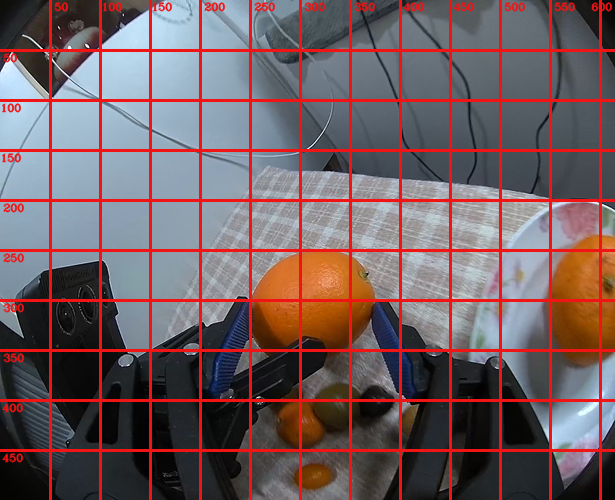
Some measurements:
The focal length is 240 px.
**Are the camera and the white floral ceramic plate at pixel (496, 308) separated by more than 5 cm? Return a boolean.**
True

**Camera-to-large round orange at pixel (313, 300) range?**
10.6 cm.

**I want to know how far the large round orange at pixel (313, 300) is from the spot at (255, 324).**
3.7 cm.

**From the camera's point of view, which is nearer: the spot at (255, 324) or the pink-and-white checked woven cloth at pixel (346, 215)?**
The spot at (255, 324).

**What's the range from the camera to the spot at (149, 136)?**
26.6 cm.

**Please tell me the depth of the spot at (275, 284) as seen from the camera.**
11.7 cm.

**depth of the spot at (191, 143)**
31.5 cm.

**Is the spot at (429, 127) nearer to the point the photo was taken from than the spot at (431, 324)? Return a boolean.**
False

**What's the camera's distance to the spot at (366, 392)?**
12.9 cm.

